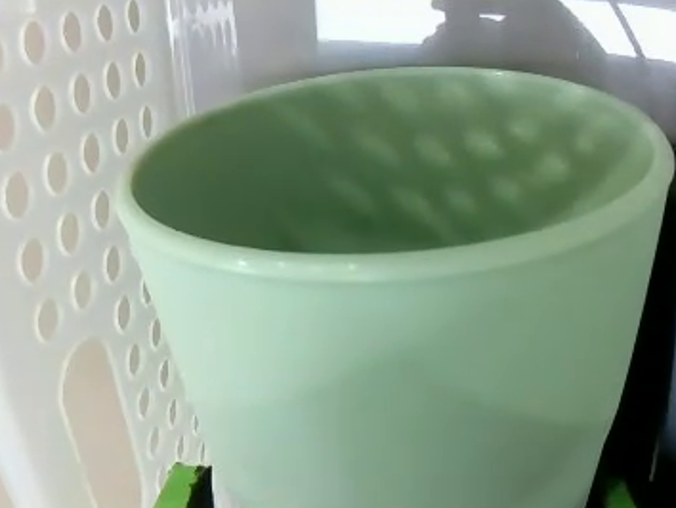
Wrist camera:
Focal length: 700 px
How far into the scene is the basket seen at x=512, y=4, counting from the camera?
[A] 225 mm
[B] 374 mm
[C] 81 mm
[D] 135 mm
[D] 135 mm
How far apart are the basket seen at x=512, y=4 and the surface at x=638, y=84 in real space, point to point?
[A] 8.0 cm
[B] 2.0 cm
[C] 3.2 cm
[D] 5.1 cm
[C] 3.2 cm
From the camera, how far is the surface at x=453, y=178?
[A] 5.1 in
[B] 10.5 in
[A] 5.1 in
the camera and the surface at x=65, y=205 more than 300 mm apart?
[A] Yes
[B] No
[B] No
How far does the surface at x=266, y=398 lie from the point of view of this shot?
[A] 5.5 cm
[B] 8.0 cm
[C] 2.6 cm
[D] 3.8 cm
[B] 8.0 cm
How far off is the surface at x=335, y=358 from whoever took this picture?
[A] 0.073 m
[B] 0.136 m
[A] 0.073 m
